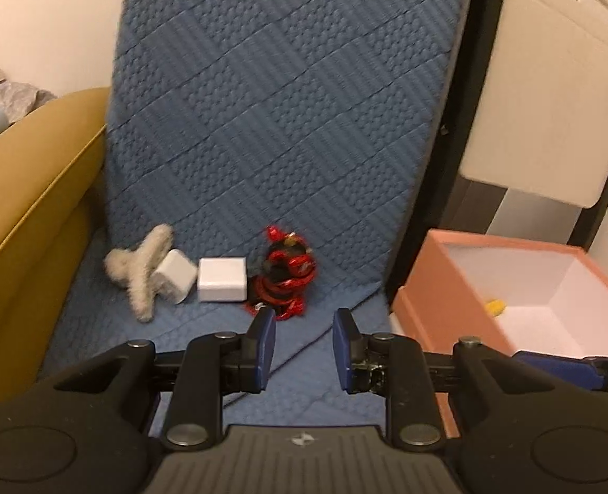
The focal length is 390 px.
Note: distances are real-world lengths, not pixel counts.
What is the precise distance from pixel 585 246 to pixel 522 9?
1.384 ft

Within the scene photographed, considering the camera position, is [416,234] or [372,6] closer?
[372,6]

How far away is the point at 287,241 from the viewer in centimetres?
43.5

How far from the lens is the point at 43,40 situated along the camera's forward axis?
65.2 centimetres

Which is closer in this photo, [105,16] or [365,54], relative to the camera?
[365,54]

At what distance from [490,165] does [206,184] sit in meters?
0.35

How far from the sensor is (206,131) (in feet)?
1.31

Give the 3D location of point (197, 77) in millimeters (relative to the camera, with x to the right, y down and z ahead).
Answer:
(-108, -171, 366)

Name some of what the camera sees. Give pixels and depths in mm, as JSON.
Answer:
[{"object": "beige folded table", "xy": [554, 70], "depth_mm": 397}, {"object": "blue quilted mat", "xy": [285, 107], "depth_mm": 391}, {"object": "fuzzy beige hair clip", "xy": [138, 270], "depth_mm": 409}, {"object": "box", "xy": [527, 296], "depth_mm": 582}]

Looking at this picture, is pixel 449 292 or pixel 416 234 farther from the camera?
pixel 416 234

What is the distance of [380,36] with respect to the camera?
34.2 centimetres

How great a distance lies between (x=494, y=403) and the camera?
0.219 ft

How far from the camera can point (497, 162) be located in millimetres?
454

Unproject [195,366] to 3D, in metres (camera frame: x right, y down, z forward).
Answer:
(-0.025, 0.028, 0.087)

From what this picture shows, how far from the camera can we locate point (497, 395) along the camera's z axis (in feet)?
0.23

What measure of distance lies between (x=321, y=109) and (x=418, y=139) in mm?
112

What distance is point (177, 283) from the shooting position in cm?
42.4

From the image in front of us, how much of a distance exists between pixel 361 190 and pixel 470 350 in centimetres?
37.2
